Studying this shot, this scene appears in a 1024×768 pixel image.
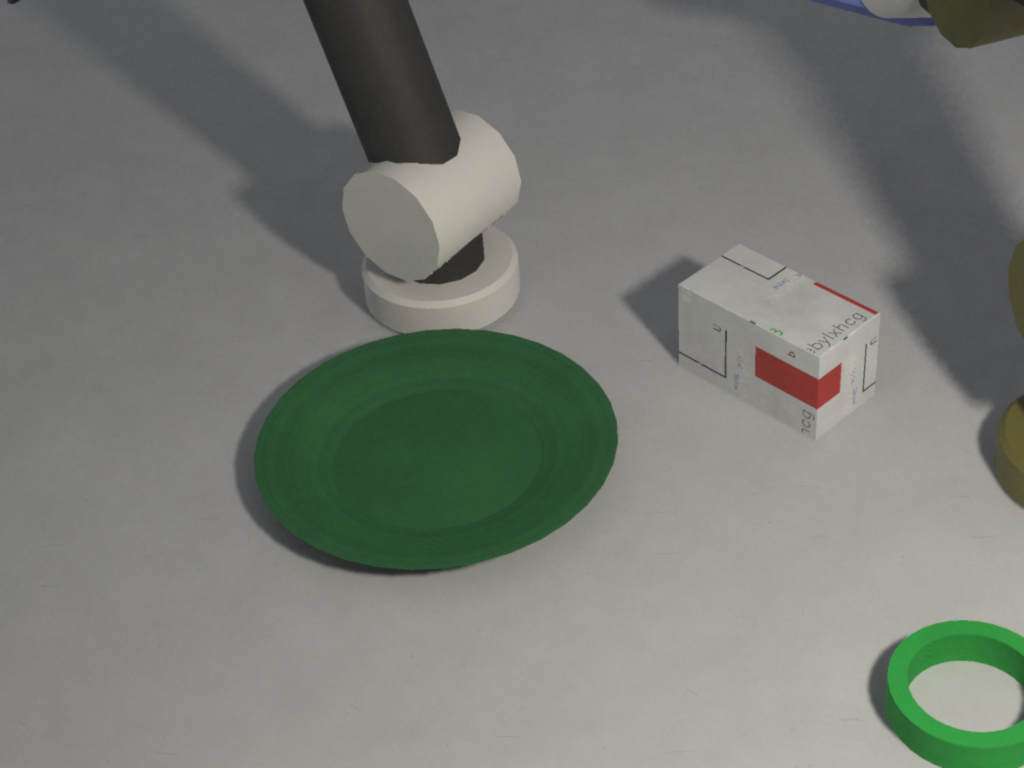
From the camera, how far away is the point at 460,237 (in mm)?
1361

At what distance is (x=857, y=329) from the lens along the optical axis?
125.9 cm

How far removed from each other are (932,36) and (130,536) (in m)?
0.909

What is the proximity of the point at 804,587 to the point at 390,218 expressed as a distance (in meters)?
0.417

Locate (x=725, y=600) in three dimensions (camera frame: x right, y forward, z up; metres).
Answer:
(0.137, 1.172, -0.139)

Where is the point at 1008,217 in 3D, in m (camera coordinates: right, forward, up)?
(0.402, 1.480, 0.135)

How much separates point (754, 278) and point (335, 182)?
43.9cm

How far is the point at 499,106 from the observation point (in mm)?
1669

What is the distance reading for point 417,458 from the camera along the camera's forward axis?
129.3 cm

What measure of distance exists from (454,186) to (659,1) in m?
0.546

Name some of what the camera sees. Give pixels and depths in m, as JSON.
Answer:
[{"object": "plate", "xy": [435, 449], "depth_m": 1.299}]

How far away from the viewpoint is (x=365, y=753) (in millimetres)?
1095

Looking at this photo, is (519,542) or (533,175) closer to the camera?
(519,542)

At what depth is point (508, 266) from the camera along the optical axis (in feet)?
4.636

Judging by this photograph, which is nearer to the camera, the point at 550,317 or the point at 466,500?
the point at 466,500

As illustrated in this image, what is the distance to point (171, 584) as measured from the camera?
121.7 centimetres

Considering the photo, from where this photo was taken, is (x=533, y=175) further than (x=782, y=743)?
Yes

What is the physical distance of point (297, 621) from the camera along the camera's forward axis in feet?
3.882
